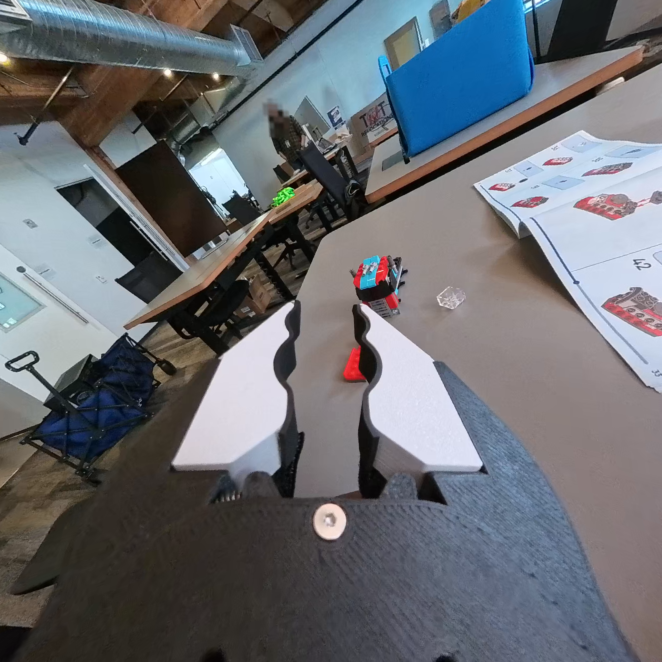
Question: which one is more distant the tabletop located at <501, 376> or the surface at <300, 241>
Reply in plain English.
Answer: Of the tabletop located at <501, 376> and the surface at <300, 241>, the more remote from the camera is the surface at <300, 241>.

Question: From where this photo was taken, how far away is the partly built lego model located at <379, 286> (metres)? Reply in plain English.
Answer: The z-distance from the camera to the partly built lego model located at <379, 286> is 0.258 m.

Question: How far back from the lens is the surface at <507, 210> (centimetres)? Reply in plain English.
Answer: From the lens, the surface at <507, 210> is about 29.8 cm away.

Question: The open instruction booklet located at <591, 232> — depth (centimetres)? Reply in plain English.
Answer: Looking through the camera, the open instruction booklet located at <591, 232> is about 20.0 cm away.

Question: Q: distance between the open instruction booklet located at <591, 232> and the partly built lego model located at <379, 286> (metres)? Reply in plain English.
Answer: From the open instruction booklet located at <591, 232> to the partly built lego model located at <379, 286> it is 0.157 m.

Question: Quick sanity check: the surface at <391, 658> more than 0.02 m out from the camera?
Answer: Yes.

